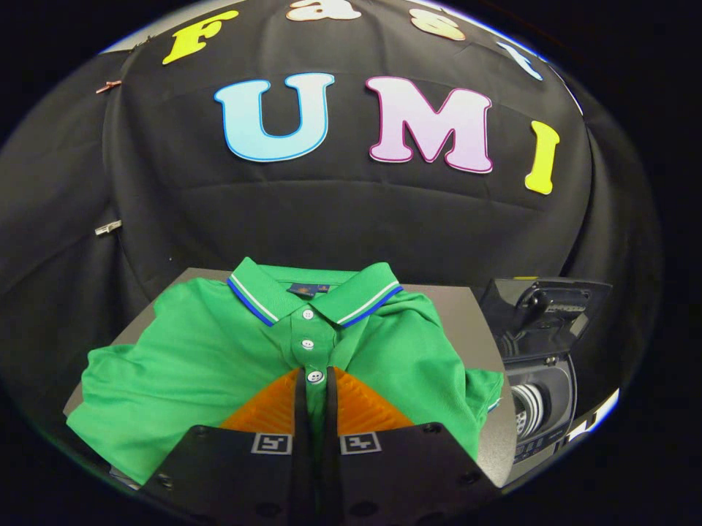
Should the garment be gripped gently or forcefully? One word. Gently
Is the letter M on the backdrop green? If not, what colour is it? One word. Pink
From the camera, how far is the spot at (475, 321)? 22.7 cm
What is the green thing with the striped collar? It is a green polo shirt.
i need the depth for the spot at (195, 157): 55.7 cm
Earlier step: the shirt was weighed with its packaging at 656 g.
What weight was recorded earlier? 656 g, with packaging
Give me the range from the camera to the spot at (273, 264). 77.0 cm
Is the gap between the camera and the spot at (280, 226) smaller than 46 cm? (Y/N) N
